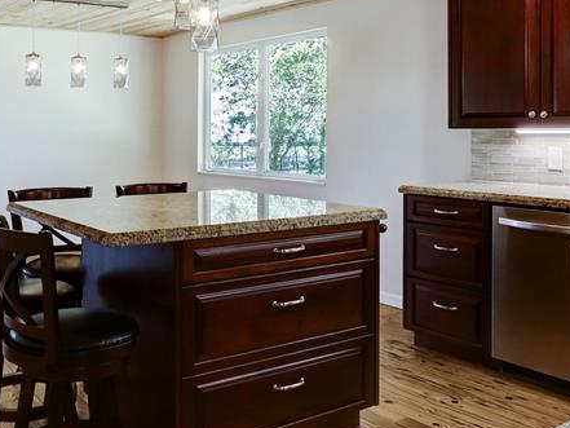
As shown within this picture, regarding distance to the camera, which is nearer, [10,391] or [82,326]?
[82,326]

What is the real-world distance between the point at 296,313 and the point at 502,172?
2.07m

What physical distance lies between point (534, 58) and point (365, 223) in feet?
4.73

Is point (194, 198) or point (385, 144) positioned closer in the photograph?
point (194, 198)

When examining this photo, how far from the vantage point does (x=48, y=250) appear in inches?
75.0

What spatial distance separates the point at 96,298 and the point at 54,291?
95cm

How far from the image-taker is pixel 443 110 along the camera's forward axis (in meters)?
4.42

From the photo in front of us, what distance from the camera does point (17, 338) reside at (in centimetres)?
217

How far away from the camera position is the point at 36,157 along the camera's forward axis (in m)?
6.44

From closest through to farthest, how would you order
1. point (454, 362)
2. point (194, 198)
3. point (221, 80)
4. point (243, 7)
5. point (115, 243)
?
point (115, 243) < point (194, 198) < point (454, 362) < point (243, 7) < point (221, 80)

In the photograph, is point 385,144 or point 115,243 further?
point 385,144

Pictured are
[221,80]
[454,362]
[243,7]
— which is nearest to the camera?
[454,362]

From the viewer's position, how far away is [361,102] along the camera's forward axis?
494cm

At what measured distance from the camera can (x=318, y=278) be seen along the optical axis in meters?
2.66

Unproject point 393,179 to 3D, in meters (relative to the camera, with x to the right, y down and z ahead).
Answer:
(0.72, -0.25, 4.78)

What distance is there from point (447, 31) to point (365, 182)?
131 centimetres

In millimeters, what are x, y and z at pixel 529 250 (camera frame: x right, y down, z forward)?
(1112, 153, 3349)

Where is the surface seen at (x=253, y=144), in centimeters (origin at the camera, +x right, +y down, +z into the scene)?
(-28, -62, 603)

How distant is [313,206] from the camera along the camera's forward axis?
9.45 feet

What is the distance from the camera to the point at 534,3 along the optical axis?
11.4ft

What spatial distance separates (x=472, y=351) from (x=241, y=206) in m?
1.56

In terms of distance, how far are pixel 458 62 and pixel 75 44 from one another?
4072 millimetres

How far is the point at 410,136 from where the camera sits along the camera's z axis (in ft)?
15.2
